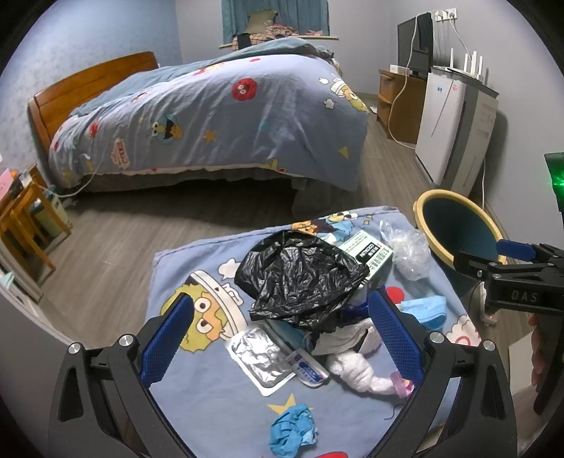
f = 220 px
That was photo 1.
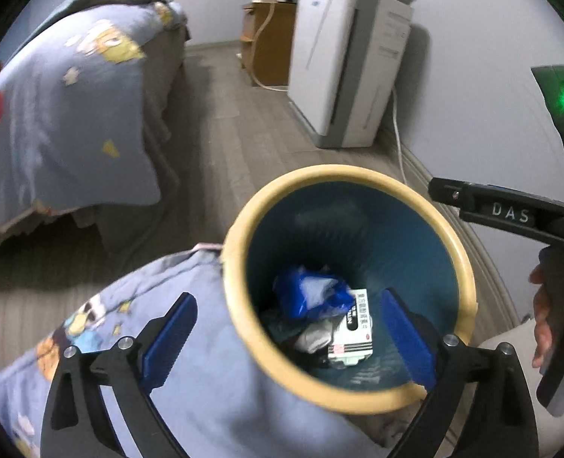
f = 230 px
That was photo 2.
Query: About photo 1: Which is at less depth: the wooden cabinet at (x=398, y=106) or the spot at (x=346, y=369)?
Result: The spot at (x=346, y=369).
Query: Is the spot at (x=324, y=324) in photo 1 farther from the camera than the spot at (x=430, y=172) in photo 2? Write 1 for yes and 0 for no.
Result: 0
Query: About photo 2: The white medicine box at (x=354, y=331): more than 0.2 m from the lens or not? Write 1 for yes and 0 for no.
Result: 1
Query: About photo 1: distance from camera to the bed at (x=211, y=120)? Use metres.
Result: 0.587 m.
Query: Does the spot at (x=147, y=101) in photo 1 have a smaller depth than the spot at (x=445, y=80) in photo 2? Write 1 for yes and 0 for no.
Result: 0
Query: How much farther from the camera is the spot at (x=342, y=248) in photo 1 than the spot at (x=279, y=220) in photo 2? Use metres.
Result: 0.069 m.
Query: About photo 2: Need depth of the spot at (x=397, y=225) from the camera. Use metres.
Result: 0.287 m.
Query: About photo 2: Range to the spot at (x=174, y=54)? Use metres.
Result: 0.884 m.
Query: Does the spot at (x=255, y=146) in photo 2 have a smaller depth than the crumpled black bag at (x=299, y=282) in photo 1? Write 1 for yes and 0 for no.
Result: 0
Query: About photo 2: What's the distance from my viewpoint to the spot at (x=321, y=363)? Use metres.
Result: 0.323 m.
